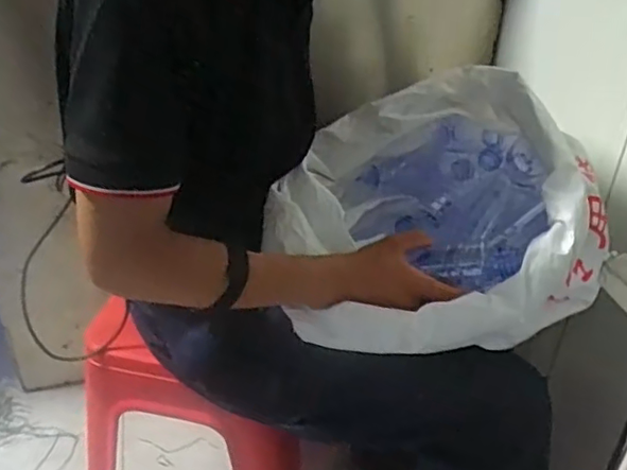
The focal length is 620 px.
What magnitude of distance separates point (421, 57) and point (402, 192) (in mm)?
475

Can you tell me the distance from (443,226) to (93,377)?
528mm

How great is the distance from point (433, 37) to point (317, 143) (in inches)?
18.53

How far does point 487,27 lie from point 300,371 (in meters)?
0.795

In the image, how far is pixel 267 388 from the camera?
2.845 feet

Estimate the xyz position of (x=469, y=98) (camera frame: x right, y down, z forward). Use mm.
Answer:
(209, -184, 831)

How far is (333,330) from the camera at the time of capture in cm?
69.0

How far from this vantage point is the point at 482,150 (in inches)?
36.29

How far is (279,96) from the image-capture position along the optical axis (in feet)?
2.379

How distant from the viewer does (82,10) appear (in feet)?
1.701

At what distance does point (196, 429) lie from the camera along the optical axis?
1.273m

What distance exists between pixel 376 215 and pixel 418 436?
0.332 m

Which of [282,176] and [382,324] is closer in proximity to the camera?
[382,324]

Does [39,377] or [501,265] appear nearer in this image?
[501,265]

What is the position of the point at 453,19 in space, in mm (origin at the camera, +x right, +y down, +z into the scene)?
(273, -421, 1209)

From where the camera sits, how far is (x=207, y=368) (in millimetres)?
796

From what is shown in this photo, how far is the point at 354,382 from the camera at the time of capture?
2.940 ft

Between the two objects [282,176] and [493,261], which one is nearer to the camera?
[493,261]

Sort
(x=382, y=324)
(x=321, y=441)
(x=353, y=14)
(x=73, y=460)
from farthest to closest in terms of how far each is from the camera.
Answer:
(x=353, y=14), (x=73, y=460), (x=321, y=441), (x=382, y=324)

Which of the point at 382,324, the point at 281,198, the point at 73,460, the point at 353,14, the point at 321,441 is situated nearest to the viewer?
the point at 382,324

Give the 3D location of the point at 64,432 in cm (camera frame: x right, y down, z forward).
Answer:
(-52.6, 41.6, 130.6)

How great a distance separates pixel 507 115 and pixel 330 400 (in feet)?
1.532

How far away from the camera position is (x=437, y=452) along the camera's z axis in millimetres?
897
